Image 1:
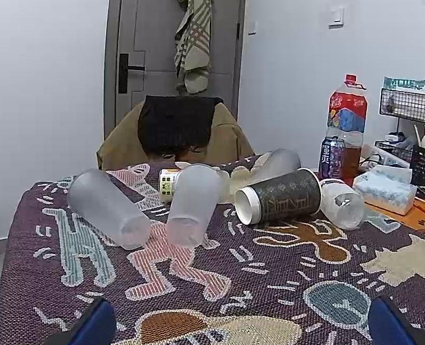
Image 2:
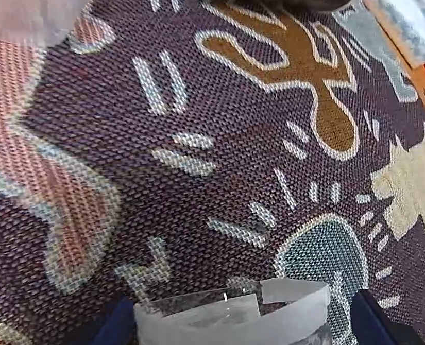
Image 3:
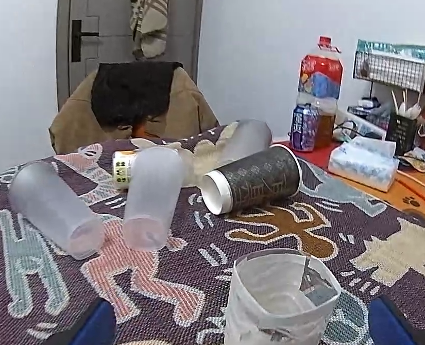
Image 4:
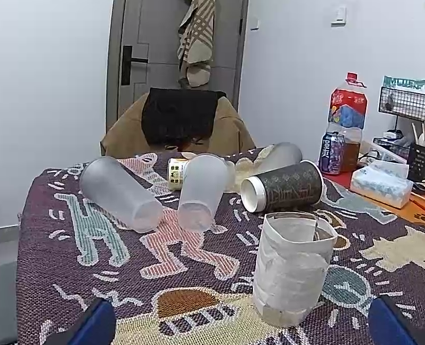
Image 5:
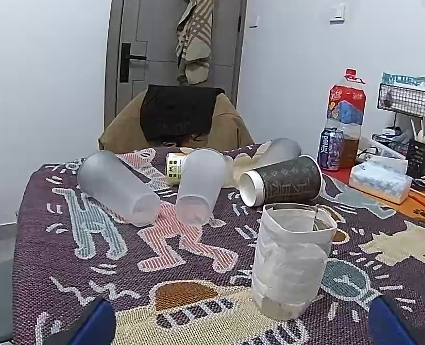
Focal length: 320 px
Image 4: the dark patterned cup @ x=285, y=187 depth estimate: 54 cm
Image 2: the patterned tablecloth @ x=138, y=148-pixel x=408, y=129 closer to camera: the patterned tablecloth @ x=138, y=148
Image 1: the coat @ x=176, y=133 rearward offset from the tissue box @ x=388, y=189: 59 cm
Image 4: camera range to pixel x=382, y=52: 116 cm
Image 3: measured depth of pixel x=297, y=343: 17 cm
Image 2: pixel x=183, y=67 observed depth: 18 cm
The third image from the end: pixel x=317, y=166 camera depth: 64 cm
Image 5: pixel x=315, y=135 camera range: 159 cm
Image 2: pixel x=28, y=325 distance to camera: 10 cm
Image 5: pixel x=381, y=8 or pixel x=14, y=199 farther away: pixel x=14, y=199
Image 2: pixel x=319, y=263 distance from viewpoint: 18 cm
